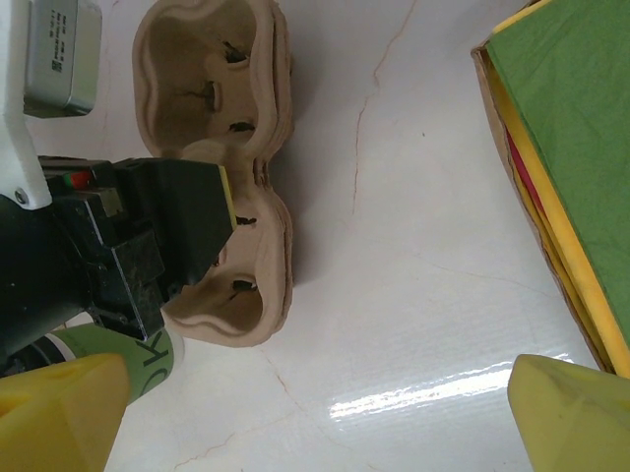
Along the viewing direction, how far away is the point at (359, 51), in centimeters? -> approx. 24.0 cm
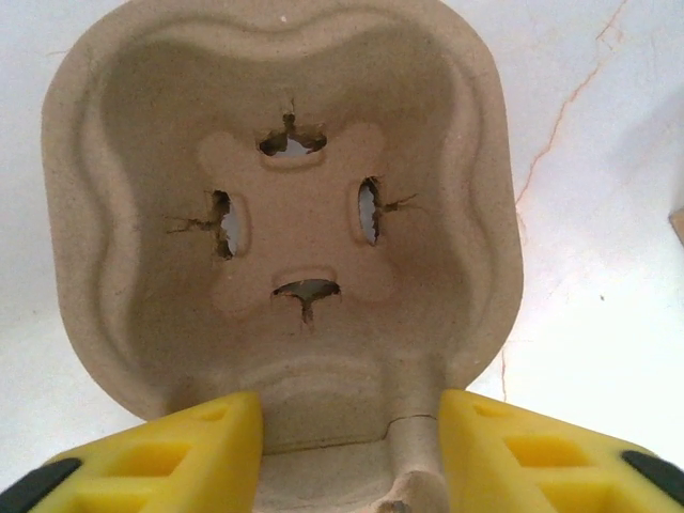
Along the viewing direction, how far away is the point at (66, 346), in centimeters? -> approx. 15.5 cm
